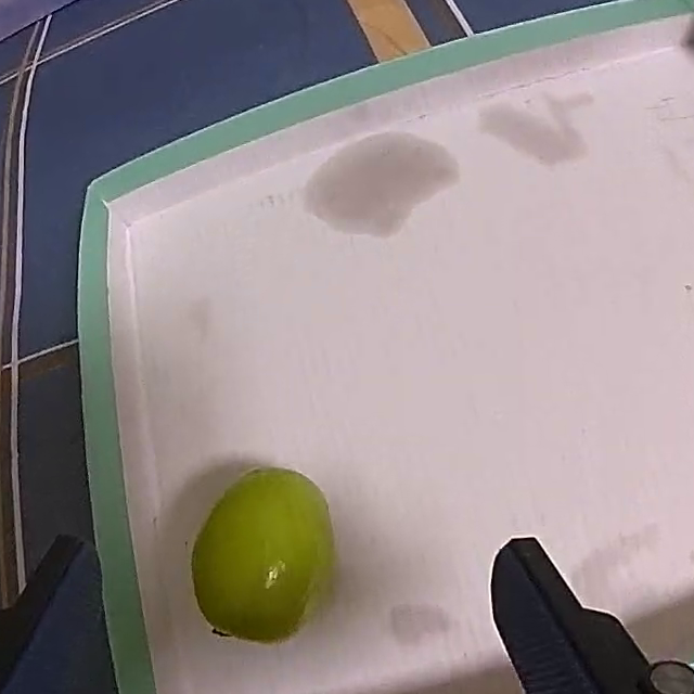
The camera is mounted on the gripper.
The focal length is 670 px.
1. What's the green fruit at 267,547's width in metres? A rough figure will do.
0.04
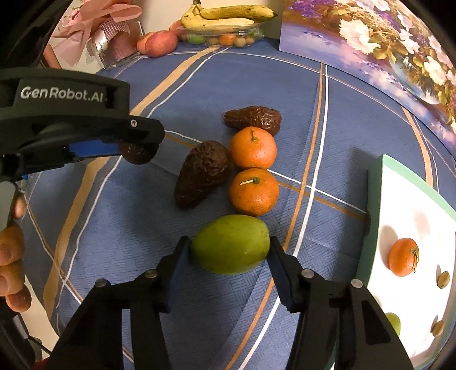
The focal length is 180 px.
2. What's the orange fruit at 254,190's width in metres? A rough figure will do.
0.04
